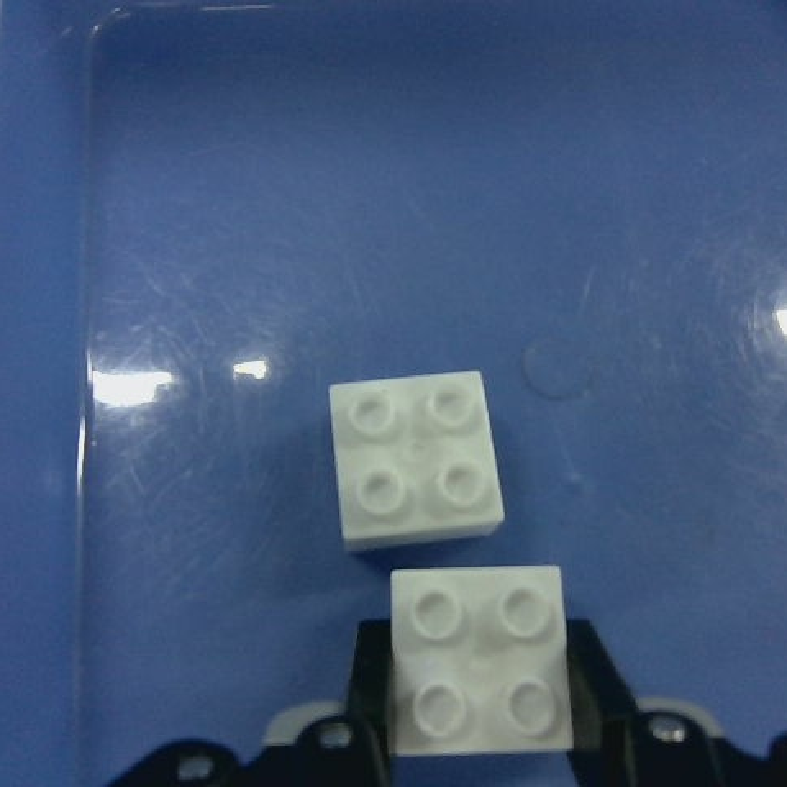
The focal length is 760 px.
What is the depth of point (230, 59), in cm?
20.8
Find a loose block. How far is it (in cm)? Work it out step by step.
Pixel: (417, 458)
Opposite edges: (337, 468), (495, 449)
Size in pixels = sqrt((495 - 337)^2 + (468 - 449)^2) = 159 px
Actual size: about 3.3 cm
Distance = focal length * actual size / size in pixels = 760 * 3.3 / 159 = 15.8 cm
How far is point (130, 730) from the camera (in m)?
0.15
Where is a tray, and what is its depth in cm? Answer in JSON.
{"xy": [7, 328], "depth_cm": 15.7}
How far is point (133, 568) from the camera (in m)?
0.16
